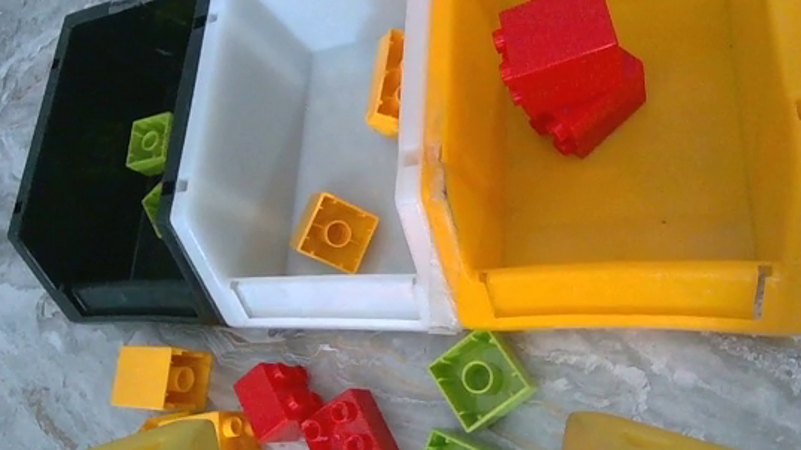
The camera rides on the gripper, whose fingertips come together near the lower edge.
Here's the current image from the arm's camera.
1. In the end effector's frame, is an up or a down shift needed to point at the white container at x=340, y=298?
In the end effector's frame, the vertical direction toward the white container at x=340, y=298 is down.
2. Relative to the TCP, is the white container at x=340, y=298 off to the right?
no
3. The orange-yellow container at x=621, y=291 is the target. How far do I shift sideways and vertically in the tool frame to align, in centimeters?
Shift 8 cm to the right and 4 cm down.
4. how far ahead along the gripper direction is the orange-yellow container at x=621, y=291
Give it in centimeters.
Looks like 11 cm.
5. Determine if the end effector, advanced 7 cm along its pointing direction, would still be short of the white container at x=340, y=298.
yes
